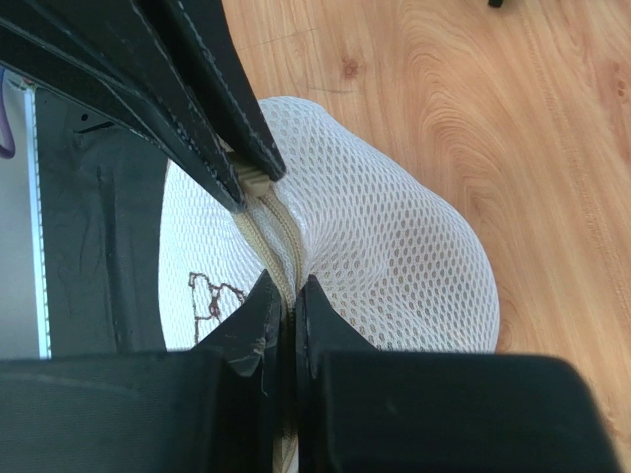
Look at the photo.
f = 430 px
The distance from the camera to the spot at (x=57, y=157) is 33.4cm.
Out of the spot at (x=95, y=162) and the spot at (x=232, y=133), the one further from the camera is the spot at (x=95, y=162).
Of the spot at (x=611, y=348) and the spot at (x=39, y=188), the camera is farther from the spot at (x=39, y=188).
